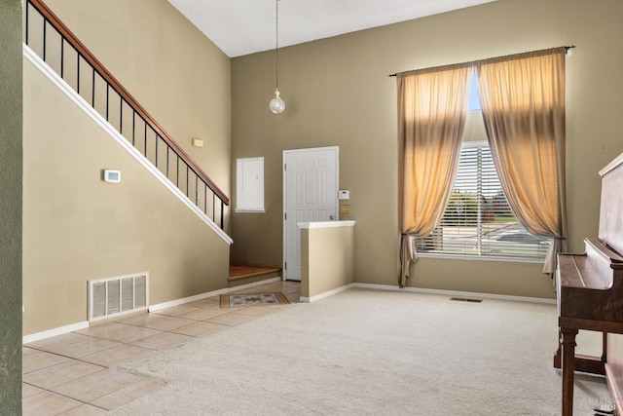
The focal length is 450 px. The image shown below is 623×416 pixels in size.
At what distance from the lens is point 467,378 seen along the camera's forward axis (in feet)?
9.71

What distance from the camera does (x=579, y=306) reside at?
6.20 ft

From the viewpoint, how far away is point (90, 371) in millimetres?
3143

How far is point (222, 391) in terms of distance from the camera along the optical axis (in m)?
2.75

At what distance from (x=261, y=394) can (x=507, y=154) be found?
4290 millimetres

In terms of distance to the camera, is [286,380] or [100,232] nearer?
[286,380]

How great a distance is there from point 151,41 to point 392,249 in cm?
454

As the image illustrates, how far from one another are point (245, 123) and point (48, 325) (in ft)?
15.3

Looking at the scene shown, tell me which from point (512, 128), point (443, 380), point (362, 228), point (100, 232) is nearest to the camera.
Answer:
point (443, 380)

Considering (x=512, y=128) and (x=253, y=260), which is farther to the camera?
(x=253, y=260)

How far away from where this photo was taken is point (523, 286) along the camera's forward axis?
557 cm

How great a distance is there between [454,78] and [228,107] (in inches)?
153

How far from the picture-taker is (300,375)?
3010mm

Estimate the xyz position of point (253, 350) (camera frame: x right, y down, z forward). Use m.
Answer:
(-0.46, 1.14, 3.58)

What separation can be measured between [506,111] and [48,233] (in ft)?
17.0

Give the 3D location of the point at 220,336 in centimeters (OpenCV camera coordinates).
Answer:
(-81, 114, 398)

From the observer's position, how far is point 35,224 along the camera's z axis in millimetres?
3879

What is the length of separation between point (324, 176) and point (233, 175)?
185 centimetres

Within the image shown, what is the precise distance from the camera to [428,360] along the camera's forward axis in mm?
3318

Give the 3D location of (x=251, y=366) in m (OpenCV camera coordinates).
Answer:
(-0.43, 1.13, 3.19)

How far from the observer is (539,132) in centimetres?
535

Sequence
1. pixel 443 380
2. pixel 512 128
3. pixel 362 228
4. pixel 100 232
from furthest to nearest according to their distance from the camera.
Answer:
pixel 362 228
pixel 512 128
pixel 100 232
pixel 443 380

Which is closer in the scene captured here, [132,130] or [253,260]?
[132,130]
